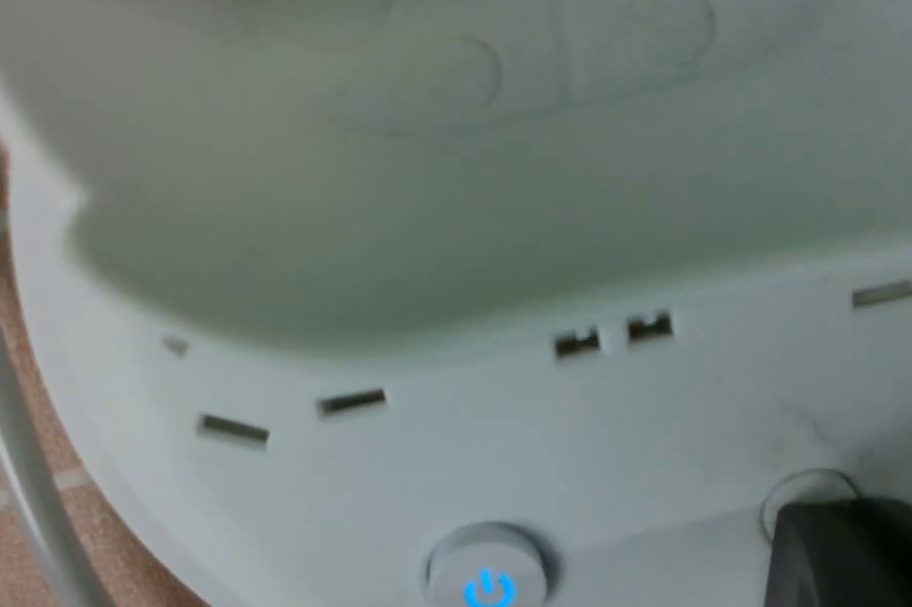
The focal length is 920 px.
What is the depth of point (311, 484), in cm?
11.4
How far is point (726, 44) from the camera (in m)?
0.099
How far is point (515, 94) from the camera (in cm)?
10.0
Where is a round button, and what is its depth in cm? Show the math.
Location: (485, 562)
Edges: (427, 579), (546, 579)
Apparent size = 546 − 427 = 119 px
Physical size ≈ 1.5 cm
Distance from the camera = focal length × physical size ÷ apparent size = 920 × 1.5 ÷ 119 = 11.6 cm
